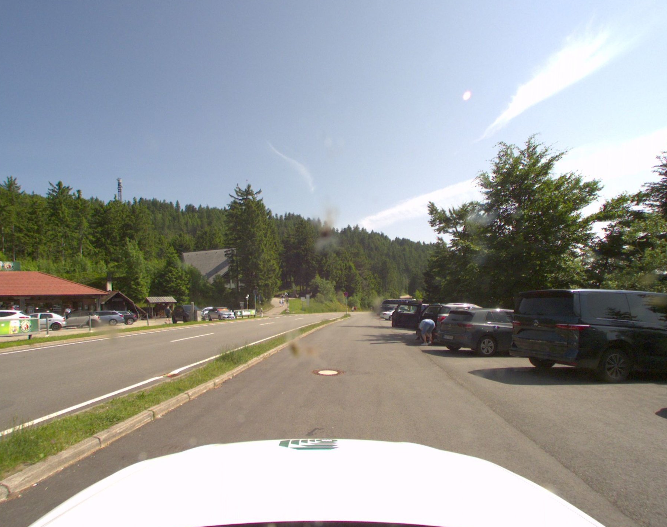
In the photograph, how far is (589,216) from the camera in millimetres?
16560

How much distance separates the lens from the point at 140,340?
13718mm

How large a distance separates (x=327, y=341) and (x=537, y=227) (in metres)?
10.8

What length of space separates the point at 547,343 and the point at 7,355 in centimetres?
1428

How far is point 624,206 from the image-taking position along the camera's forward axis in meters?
17.9

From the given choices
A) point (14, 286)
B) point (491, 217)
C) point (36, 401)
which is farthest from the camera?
point (14, 286)

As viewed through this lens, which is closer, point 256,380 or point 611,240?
point 256,380

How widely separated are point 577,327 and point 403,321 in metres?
7.64

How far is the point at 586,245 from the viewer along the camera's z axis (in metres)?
18.4

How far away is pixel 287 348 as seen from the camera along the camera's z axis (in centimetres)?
1193

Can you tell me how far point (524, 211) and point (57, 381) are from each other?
59.7ft

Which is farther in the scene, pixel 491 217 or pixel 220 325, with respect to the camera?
pixel 220 325

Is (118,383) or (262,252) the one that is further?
(262,252)

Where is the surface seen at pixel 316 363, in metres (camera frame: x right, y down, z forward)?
(-0.47, 2.57, 9.09)

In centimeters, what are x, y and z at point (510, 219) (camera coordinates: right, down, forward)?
(866, -205, 1900)

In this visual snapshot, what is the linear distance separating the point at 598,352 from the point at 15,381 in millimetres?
11616

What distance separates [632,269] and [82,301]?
1909 inches

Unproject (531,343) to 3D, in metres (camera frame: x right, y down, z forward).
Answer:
(4.39, 1.81, 8.30)

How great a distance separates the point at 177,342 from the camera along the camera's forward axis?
1338 centimetres

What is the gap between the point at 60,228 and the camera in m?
66.8

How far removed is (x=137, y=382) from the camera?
6395 millimetres

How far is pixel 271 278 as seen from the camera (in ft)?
195

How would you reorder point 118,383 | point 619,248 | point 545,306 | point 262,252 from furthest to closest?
1. point 262,252
2. point 619,248
3. point 545,306
4. point 118,383
